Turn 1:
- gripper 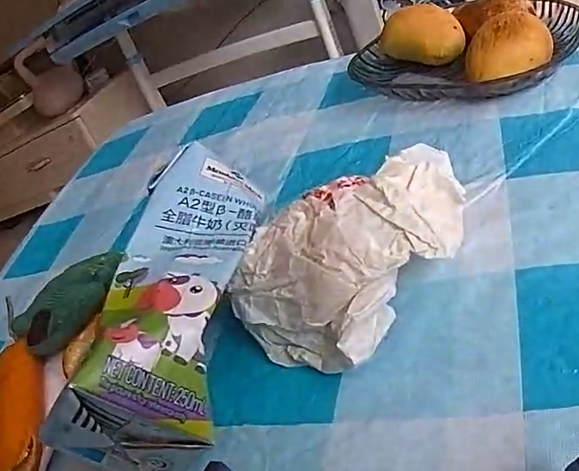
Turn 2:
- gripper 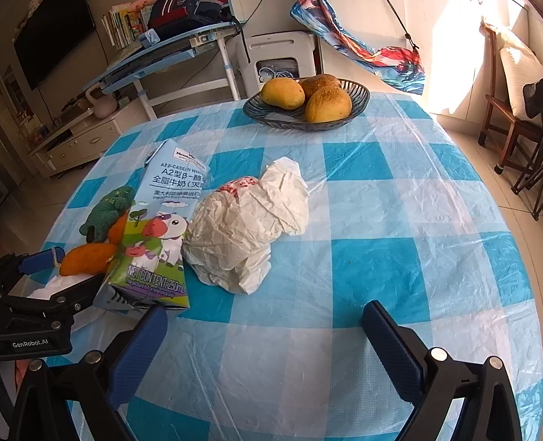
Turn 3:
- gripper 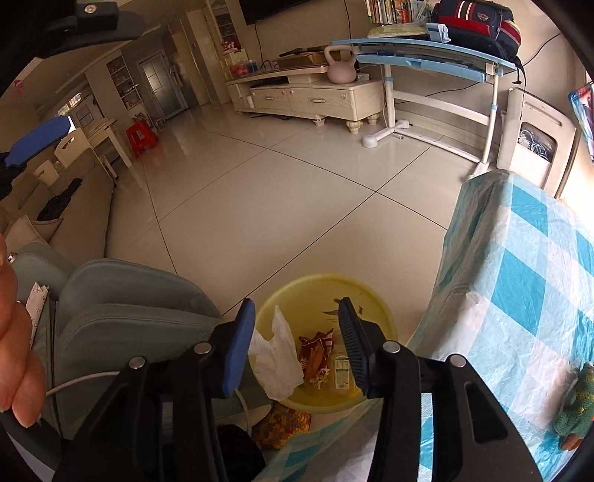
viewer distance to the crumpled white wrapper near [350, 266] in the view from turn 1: 15.7 centimetres
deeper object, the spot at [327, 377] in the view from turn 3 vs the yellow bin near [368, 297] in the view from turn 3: The spot at [327, 377] in the view from turn 3
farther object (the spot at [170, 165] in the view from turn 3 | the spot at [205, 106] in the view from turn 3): The spot at [205, 106] in the view from turn 3
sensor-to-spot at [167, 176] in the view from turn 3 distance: 150.1 centimetres
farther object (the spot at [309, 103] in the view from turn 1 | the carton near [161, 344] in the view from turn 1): The spot at [309, 103] in the view from turn 1
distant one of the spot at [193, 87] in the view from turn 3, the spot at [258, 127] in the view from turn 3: The spot at [193, 87] in the view from turn 3
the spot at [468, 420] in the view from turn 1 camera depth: 13.0 centimetres
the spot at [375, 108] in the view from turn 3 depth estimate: 111.1 centimetres
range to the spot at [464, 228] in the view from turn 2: 12.7 centimetres
